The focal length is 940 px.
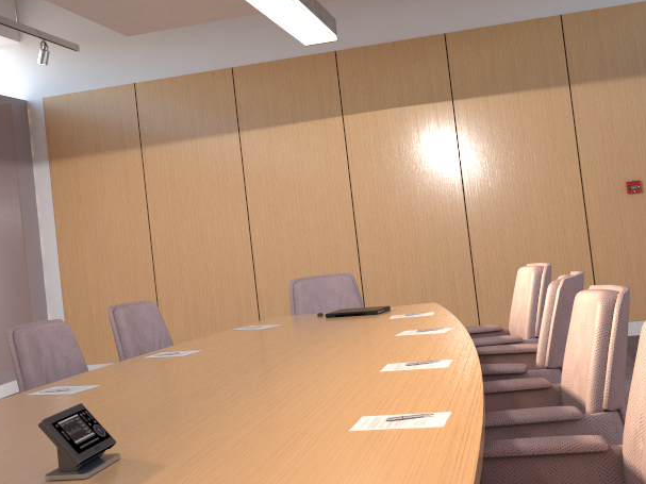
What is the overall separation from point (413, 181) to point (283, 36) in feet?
6.47

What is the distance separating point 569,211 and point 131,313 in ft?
16.0

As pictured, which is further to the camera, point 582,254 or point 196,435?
point 582,254

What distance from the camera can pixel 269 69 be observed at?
31.2 feet

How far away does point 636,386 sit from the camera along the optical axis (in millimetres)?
2427

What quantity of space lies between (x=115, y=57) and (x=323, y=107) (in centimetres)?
233

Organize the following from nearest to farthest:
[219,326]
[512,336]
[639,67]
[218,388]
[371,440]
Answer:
[371,440] → [218,388] → [512,336] → [639,67] → [219,326]

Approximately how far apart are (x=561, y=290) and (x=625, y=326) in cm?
85

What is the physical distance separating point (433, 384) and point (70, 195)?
7.79 metres

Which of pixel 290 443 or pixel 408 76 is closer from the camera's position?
pixel 290 443

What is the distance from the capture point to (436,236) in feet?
30.2

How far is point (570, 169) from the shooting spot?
892 centimetres

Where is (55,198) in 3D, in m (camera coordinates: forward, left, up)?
(10.03, 2.88, 0.47)

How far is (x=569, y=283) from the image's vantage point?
3.92 metres

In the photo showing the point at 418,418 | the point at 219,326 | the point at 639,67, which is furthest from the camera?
the point at 219,326

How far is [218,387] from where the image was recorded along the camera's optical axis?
10.7ft

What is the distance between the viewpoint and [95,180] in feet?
32.6

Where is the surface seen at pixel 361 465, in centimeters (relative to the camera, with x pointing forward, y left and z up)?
(199, -8, -46)

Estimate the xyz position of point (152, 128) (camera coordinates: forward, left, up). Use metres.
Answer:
(9.77, 1.79, 1.19)

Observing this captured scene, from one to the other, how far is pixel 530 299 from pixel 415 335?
981 mm

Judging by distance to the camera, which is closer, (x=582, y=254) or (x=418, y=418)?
(x=418, y=418)

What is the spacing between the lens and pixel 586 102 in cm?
887

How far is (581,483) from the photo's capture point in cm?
256
